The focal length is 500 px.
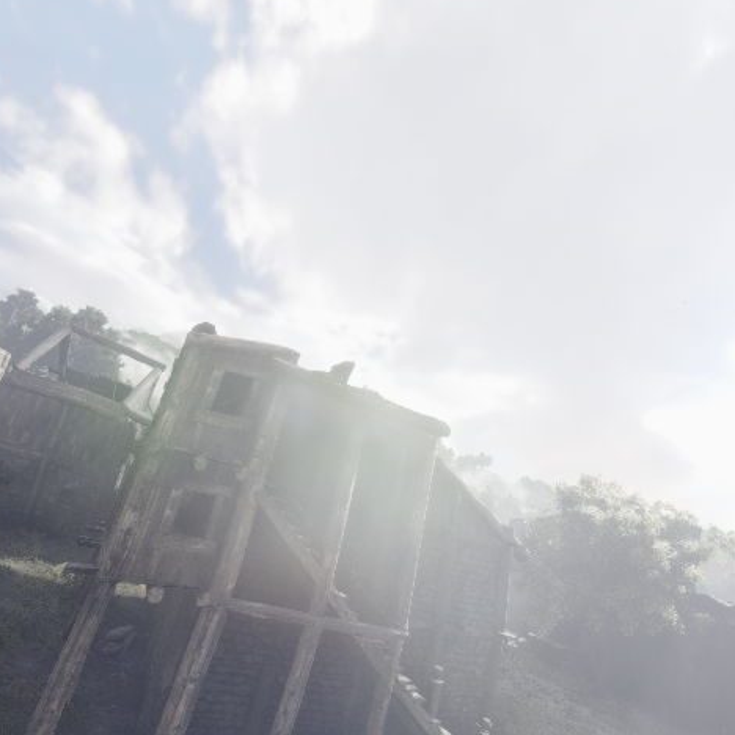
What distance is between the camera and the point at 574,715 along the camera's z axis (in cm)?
1975

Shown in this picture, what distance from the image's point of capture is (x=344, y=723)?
13.2 meters

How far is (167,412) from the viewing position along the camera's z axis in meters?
11.2

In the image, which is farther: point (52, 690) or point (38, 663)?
point (38, 663)

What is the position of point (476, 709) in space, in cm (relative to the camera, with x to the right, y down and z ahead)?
(352, 1104, 1508)

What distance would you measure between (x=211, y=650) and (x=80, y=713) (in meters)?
4.27

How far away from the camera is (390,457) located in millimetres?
15531

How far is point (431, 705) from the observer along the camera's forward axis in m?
12.2

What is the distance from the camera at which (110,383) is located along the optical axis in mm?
29779

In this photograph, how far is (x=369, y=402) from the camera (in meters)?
12.9

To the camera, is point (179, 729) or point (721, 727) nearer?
point (179, 729)

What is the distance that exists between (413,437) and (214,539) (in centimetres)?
558

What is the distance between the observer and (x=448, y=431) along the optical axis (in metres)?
13.8

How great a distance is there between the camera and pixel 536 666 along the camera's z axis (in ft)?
85.2

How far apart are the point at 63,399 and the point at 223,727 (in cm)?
1594

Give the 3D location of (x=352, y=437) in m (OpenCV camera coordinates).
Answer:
(-0.36, 1.87, 12.78)

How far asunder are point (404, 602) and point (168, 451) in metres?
6.88

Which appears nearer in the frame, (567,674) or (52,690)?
(52,690)

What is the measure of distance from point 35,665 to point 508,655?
78.8ft

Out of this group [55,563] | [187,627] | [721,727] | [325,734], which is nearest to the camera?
[187,627]

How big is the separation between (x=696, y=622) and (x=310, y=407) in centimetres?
2554

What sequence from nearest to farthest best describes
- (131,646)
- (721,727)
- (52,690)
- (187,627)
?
(52,690) → (187,627) → (131,646) → (721,727)

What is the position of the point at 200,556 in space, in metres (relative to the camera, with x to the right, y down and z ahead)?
(-3.65, 4.22, 10.85)
